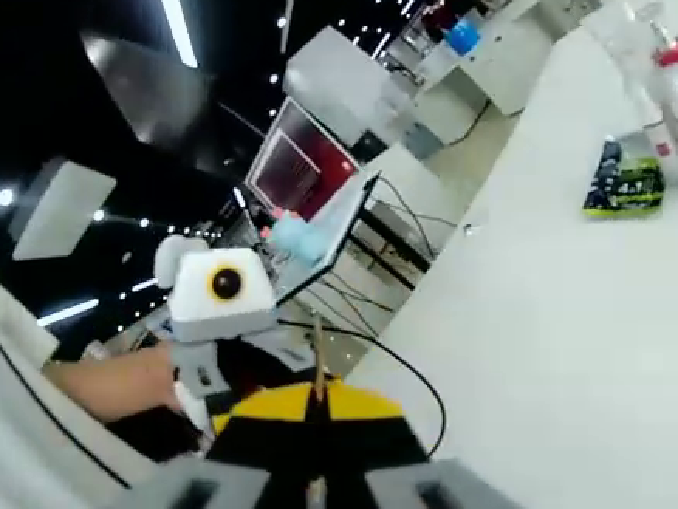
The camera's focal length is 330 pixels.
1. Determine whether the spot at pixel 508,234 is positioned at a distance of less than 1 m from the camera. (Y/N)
Y.
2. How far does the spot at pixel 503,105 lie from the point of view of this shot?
2.5 m.
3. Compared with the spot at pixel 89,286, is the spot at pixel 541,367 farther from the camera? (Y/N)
N.
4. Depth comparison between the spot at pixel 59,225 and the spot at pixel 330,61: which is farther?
The spot at pixel 330,61.
